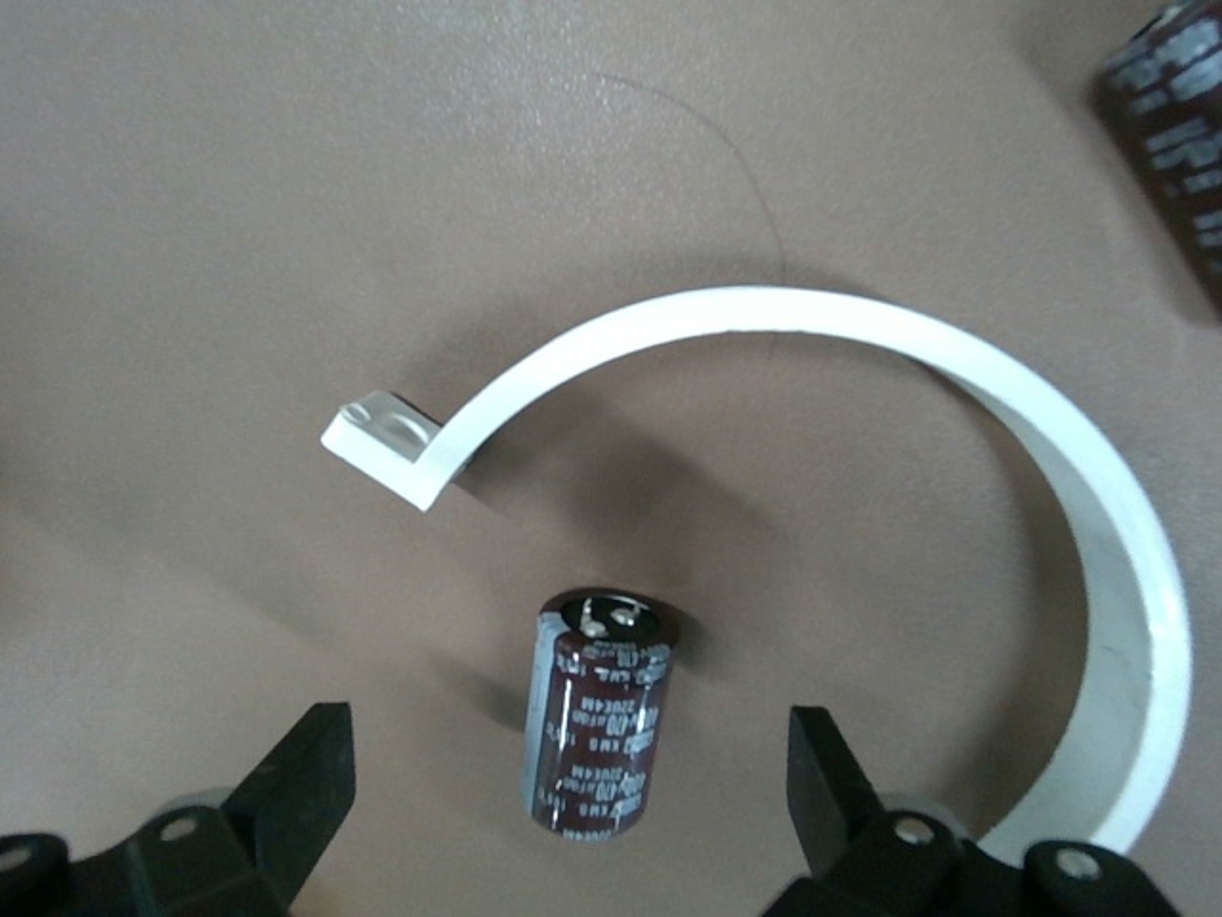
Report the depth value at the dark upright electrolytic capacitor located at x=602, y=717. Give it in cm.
15.0 cm

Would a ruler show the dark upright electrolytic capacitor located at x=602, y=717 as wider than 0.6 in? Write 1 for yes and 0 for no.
1

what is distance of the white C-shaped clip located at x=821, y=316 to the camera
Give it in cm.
12.7 cm

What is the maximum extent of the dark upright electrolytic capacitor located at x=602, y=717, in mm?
53 mm

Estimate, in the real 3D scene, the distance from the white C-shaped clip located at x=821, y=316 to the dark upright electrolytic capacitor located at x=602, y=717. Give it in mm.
89 mm

